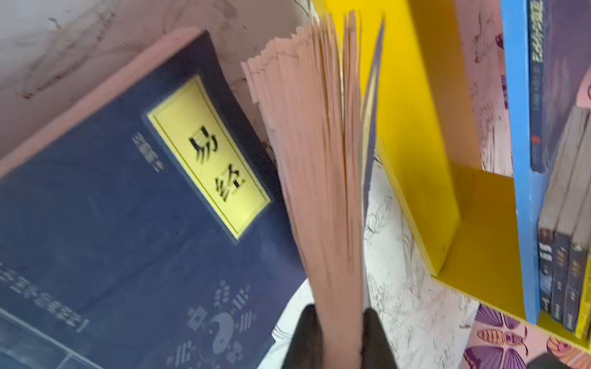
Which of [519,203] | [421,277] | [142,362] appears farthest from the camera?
[421,277]

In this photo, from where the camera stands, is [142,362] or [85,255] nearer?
[85,255]

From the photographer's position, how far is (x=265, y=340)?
26.2cm

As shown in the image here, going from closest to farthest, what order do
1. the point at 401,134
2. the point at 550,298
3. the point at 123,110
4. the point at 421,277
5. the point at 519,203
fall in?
1. the point at 123,110
2. the point at 519,203
3. the point at 401,134
4. the point at 550,298
5. the point at 421,277

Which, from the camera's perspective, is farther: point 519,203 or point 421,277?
point 421,277

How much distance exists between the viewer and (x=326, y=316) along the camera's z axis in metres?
0.09

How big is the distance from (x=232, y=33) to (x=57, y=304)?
148mm

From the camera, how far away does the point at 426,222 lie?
0.46m

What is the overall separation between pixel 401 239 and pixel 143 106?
0.36m

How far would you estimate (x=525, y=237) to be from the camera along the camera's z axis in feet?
1.03

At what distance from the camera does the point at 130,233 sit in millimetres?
175

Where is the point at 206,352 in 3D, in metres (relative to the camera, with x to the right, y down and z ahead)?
(-0.048, 0.086, 0.226)

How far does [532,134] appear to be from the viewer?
21.7 cm

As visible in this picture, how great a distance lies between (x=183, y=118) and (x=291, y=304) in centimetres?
19.3

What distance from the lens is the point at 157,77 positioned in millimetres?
160

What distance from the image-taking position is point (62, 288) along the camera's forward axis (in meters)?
0.16

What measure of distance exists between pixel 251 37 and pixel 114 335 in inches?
6.38

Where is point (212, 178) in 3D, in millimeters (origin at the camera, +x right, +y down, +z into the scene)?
(-43, -5, 202)

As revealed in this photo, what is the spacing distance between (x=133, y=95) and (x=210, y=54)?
0.135 feet

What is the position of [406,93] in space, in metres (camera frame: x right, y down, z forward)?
(0.116, -0.089, 0.353)

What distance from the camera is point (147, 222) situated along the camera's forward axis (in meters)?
0.18

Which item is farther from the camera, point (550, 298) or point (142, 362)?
point (550, 298)

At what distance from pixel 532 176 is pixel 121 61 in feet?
0.92
